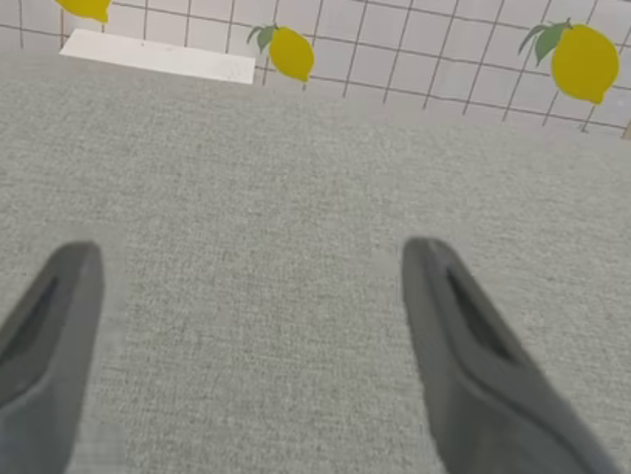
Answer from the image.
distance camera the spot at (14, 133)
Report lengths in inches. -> 12.3 in
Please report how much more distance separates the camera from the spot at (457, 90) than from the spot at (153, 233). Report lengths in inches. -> 26.6 in
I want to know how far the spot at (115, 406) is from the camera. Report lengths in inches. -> 8.4 in
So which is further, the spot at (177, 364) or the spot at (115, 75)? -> the spot at (115, 75)
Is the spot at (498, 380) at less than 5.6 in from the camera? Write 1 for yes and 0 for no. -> 1
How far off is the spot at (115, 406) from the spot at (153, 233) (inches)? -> 3.2 in
